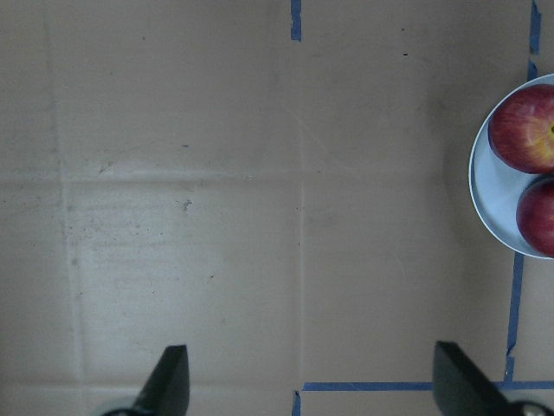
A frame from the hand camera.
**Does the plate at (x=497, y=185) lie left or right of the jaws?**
Right.

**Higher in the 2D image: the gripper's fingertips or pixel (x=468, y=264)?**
Pixel (x=468, y=264).

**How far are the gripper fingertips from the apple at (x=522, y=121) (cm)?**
29.6cm.

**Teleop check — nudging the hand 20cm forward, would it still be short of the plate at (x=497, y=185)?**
Yes.

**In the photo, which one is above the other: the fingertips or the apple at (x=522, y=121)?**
The apple at (x=522, y=121).

